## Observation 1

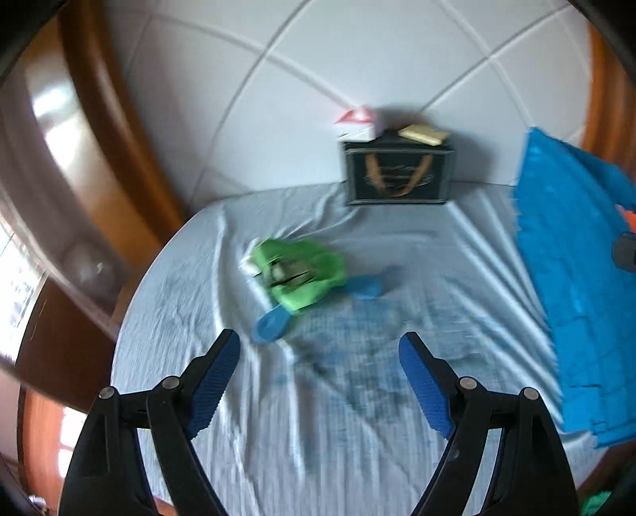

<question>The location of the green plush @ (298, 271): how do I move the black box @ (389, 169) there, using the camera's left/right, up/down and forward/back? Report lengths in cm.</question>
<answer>left 20.2 cm, down 23.5 cm, back 6.8 cm</answer>
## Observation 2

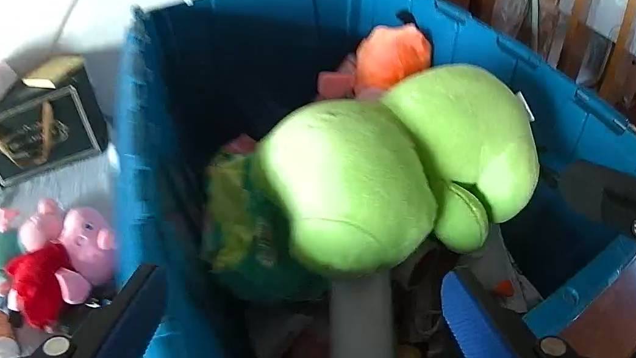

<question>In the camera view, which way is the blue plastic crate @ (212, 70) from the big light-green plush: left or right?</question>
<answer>left</answer>
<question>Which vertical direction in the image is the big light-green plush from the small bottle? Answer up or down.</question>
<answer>up</answer>
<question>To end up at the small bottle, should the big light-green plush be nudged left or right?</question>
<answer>left</answer>
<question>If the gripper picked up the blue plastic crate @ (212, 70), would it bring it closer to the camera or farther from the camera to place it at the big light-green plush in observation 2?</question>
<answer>closer</answer>
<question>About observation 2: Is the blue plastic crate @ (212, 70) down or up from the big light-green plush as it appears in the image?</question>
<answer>up</answer>
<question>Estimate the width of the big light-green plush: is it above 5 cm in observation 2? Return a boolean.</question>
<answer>true</answer>
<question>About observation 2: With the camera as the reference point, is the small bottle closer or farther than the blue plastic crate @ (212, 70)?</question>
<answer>closer</answer>
